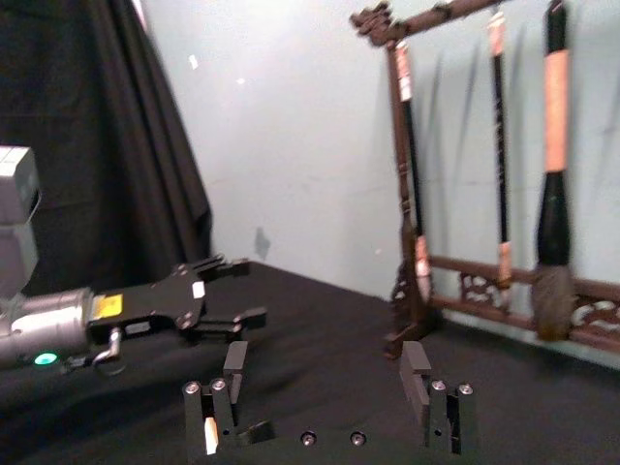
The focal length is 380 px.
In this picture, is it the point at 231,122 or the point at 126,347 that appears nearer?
the point at 126,347

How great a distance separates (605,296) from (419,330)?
0.635ft

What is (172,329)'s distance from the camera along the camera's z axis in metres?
0.330

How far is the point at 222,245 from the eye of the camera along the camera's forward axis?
3.207 ft

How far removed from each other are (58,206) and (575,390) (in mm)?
944

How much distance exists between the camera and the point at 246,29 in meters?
0.649

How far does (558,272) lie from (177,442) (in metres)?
0.355

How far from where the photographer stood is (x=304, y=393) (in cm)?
39.0

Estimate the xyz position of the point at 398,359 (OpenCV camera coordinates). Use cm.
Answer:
(9.9, 13.9, 41.7)

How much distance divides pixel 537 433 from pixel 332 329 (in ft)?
0.844

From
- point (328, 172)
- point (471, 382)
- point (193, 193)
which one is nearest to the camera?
point (471, 382)

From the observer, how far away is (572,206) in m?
0.338

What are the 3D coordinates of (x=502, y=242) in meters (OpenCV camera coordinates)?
(0.168, 0.009, 0.328)

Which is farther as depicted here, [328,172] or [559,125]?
[328,172]

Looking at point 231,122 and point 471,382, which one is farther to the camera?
point 231,122

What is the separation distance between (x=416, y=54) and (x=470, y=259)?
0.775 ft

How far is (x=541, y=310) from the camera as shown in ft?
0.986

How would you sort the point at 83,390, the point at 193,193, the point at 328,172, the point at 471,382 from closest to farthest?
the point at 471,382 → the point at 83,390 → the point at 328,172 → the point at 193,193

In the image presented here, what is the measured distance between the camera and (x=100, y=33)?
2.768ft

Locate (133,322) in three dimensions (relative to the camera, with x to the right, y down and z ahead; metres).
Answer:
(-0.149, 0.076, 0.324)

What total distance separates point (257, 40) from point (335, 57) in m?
0.192

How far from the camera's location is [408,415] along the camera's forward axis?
336mm

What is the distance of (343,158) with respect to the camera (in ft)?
1.828
